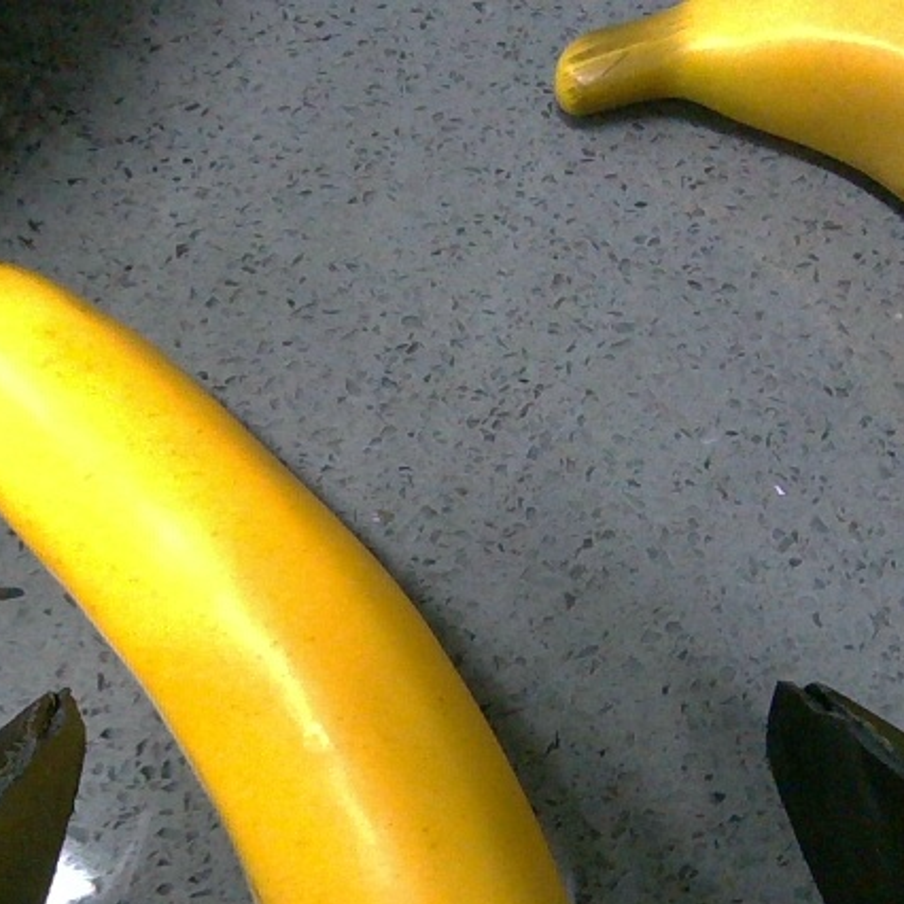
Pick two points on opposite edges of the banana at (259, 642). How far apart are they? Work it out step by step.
True size ≈ 3.8 cm
Opposite edges: (157, 705), (382, 569)
Size in the image = √((382 - 157)² + (705 - 569)²) = 263 px
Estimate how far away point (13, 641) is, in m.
0.146
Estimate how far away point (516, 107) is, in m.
0.194
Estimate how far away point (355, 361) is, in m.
0.170
